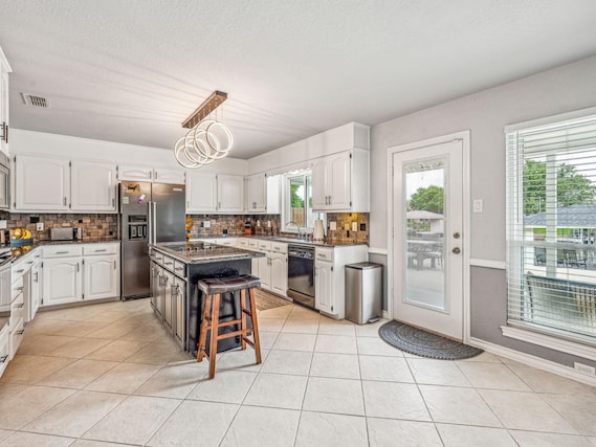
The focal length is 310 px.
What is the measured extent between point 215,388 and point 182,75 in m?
2.47

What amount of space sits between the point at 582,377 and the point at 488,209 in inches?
56.5

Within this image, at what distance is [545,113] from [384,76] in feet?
4.32

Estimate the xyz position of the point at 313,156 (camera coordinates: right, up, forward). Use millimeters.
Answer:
(227, 961, 4412)

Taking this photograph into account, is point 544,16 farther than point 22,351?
No

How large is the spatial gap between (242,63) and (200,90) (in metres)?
0.68

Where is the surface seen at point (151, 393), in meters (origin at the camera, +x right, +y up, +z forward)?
(-1.03, -1.20, 2.18)

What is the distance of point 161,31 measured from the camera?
6.48 ft

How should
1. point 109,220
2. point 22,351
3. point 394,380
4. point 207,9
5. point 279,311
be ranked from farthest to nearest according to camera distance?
point 109,220 → point 279,311 → point 22,351 → point 394,380 → point 207,9

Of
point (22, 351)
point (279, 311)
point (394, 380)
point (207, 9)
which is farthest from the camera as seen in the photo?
point (279, 311)

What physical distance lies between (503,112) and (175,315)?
353 cm

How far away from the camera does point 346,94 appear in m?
2.97

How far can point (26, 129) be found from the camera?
4.11 metres

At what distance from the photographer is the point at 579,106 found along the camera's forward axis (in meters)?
2.30

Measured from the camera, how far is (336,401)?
6.78 feet

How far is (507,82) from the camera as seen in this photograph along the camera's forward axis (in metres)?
2.65

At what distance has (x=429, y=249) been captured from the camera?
3.30 metres

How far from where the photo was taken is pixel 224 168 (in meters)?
5.83

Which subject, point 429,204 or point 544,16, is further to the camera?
point 429,204

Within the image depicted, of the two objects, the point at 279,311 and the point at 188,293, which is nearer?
the point at 188,293

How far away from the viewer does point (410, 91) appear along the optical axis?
2.88 m

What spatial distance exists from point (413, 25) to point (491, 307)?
2441mm

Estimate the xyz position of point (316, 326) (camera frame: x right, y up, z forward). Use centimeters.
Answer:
(22, -117, 350)
